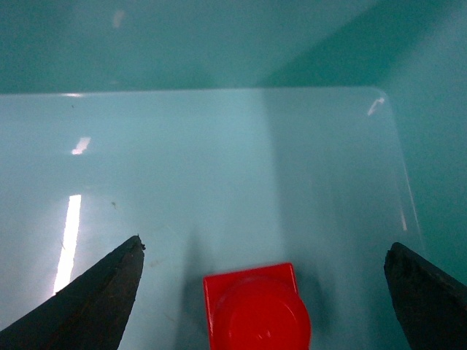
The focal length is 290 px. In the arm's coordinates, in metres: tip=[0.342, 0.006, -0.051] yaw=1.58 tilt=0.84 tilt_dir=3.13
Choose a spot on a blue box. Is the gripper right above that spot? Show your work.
Blue box: pixel (220, 161)
Where the gripper would land: (256, 255)
Error right in the picture ~ -0.019 m
Error up in the picture ~ 0.045 m
Picture right, in the arm's axes = (cos(yaw), sin(yaw)) = (cos(1.58), sin(1.58)) = (-0.009, 1.000)
Picture up, in the arm's axes = (-sin(yaw), cos(yaw)) = (-1.000, -0.009)
Move = error right * picture right + error up * picture up = -0.019 * (-0.009, 1.000) + 0.045 * (-1.000, -0.009) = (-0.045, -0.019) m
Goal = tip + move = (0.342, 0.006) + (-0.045, -0.019) = (0.297, -0.013) m
Distance to move = sqrt((-0.045)**2 + (-0.019)**2) = 0.049 m
Lined up (within 0.02 m)? 0.049 >= 0.02, so no
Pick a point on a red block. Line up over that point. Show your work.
Red block: pixel (255, 310)
Where the gripper would land: (256, 255)
Error right in the picture ~ -0.002 m
Error up in the picture ~ -0.020 m
Picture right, in the arm's axes = (cos(yaw), sin(yaw)) = (cos(1.58), sin(1.58)) = (-0.009, 1.000)
Picture up, in the arm's axes = (-sin(yaw), cos(yaw)) = (-1.000, -0.009)
Move = error right * picture right + error up * picture up = -0.002 * (-0.009, 1.000) + (-0.020) * (-1.000, -0.009) = (0.020, -0.002) m
Goal = tip + move = (0.342, 0.006) + (0.020, -0.002) = (0.362, 0.004) m
Distance to move = sqrt(0.020**2 + (-0.002)**2) = 0.02010 m
Lined up to begin with (within 0.02 m)? 0.02010 >= 0.02, so no
